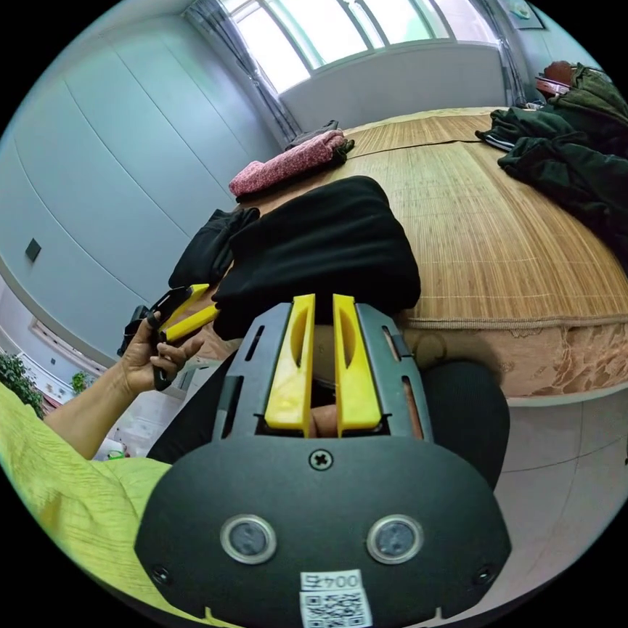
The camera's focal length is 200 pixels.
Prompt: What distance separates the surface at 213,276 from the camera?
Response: approx. 52.8 centimetres

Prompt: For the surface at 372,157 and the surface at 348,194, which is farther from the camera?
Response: the surface at 372,157

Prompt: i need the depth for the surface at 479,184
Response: approx. 29.6 centimetres

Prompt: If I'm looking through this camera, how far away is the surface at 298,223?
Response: approx. 29.1 centimetres

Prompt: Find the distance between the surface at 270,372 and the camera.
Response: approx. 7.6 centimetres

